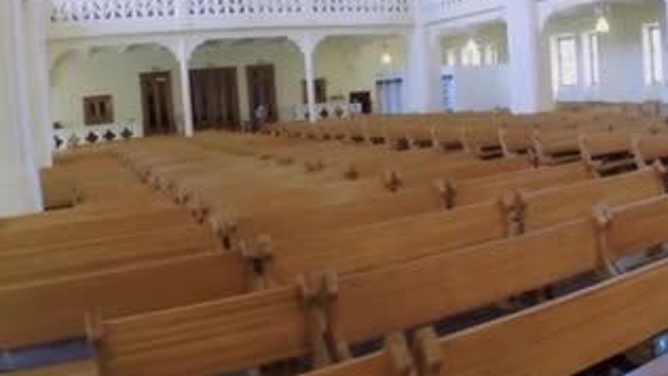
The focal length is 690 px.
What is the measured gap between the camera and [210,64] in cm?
2587

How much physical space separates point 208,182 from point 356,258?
360 cm

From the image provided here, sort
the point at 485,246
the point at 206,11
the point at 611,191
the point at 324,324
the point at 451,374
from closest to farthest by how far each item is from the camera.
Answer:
the point at 451,374
the point at 324,324
the point at 485,246
the point at 611,191
the point at 206,11

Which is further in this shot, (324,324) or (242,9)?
(242,9)

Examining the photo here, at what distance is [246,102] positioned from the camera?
26303mm

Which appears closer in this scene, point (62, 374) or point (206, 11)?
point (62, 374)

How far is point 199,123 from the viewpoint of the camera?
25977mm

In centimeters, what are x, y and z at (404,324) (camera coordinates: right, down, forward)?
(30, 57, 289)

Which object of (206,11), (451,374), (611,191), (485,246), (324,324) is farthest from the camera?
(206,11)

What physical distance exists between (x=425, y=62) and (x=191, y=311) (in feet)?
61.1

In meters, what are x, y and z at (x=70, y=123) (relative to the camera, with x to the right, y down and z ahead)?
(-9.05, -2.23, 24.09)

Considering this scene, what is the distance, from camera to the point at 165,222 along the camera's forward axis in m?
5.04

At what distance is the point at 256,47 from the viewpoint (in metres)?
26.1

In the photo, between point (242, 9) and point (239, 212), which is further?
point (242, 9)

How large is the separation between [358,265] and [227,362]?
53.5 inches

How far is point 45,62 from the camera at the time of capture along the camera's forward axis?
1603cm

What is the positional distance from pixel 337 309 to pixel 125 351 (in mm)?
822

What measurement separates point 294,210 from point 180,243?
794 millimetres

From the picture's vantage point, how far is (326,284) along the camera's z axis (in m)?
2.63

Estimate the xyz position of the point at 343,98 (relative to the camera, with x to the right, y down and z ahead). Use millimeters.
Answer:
(378, -3459, 26560)

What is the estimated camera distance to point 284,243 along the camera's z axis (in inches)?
141

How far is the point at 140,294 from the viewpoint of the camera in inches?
130

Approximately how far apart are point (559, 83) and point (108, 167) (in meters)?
15.0
